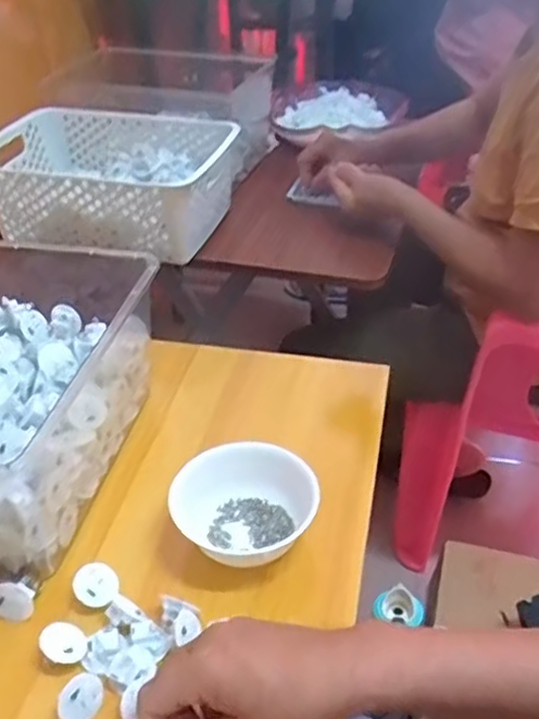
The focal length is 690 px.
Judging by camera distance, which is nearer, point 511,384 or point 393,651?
point 393,651

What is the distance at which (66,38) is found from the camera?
48.30 inches

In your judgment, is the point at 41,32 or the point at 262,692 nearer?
the point at 262,692

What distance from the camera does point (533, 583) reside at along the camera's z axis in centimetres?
81.1

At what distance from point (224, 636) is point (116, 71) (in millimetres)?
954

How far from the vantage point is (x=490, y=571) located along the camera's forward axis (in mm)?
830

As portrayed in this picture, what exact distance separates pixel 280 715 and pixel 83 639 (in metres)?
0.18

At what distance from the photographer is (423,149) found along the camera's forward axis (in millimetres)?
953

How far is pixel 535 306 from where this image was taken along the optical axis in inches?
31.91

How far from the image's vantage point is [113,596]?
49.7cm

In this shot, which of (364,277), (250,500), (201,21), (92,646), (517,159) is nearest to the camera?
(92,646)

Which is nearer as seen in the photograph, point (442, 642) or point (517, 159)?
point (442, 642)

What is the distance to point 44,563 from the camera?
20.88 inches

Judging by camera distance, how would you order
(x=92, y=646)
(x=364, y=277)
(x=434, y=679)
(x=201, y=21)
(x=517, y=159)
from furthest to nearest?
(x=201, y=21)
(x=364, y=277)
(x=517, y=159)
(x=92, y=646)
(x=434, y=679)

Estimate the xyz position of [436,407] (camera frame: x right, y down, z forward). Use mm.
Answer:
(233, 68, 956)

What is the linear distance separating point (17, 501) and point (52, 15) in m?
0.99

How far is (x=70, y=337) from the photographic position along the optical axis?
68.5 cm

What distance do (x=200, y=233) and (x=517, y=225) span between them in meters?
0.38

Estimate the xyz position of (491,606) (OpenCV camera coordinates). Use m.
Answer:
(0.259, 0.288, 0.779)

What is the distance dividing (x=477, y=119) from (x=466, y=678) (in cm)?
85.2

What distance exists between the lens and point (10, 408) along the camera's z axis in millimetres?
614

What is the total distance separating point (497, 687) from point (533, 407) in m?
0.62

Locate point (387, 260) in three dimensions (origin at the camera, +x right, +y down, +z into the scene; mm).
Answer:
(143, -118, 841)
